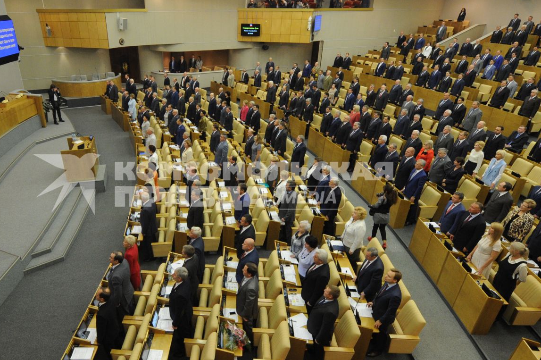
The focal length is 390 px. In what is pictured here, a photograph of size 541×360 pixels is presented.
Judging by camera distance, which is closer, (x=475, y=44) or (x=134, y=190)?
(x=134, y=190)

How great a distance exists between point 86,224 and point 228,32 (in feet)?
45.8

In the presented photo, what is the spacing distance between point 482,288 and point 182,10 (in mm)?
16430

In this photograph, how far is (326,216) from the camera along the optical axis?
24.5ft

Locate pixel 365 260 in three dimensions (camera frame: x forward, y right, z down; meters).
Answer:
(5.65, 1.26, 1.11)

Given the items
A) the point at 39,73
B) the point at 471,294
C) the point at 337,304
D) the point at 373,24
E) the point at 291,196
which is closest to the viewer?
the point at 337,304

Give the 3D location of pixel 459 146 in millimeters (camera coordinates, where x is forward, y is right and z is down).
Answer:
(9042, 3905, -706)

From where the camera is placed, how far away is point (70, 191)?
8.40 m

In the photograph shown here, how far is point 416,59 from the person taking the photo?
1624cm

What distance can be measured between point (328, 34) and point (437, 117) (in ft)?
33.0

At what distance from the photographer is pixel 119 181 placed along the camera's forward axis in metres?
9.54

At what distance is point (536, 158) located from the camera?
9317mm

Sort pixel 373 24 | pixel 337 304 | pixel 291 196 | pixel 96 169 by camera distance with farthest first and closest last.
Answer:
pixel 373 24 → pixel 96 169 → pixel 291 196 → pixel 337 304

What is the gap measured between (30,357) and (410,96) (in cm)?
1017

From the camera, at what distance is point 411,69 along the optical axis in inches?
623

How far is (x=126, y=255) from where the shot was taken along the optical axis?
208 inches

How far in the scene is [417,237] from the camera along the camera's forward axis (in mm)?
7167

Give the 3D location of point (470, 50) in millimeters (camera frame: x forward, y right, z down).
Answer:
(16287, 7408, -4907)

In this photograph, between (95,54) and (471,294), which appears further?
(95,54)

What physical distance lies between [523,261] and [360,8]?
17935 millimetres

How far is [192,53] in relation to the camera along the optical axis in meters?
20.0

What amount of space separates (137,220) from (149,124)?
4.22 meters

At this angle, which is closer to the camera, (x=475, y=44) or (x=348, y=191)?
(x=348, y=191)
